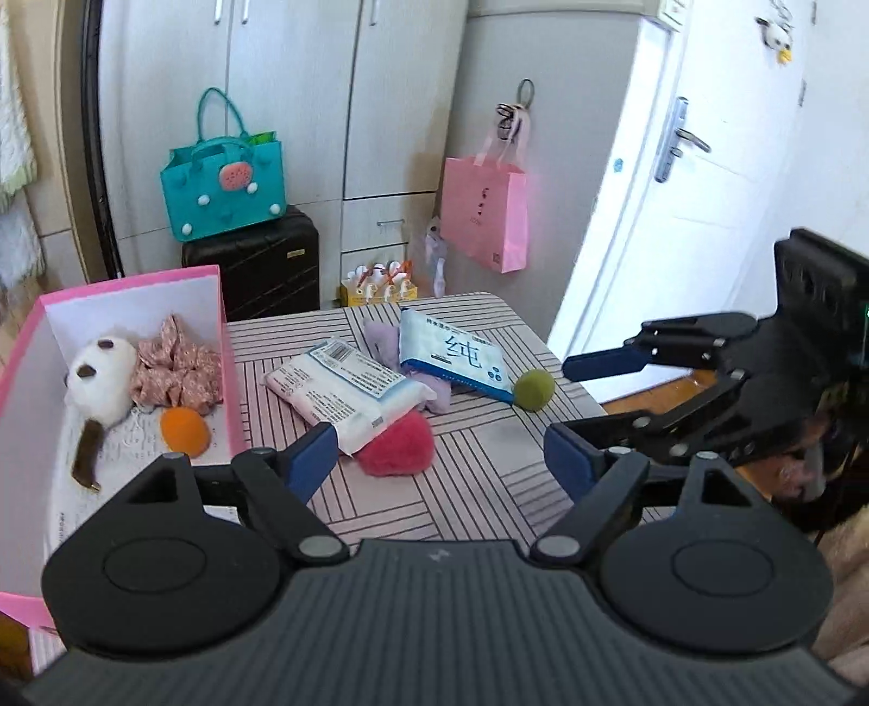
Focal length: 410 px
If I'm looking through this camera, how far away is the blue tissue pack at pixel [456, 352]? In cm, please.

40.2

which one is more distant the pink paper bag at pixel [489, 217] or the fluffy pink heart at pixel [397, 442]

pink paper bag

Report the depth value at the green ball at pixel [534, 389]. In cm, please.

38.8

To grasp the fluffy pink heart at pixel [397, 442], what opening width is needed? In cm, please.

6.1

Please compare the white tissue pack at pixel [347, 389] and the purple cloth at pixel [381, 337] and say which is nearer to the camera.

white tissue pack

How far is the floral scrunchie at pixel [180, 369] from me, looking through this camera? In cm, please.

31.9

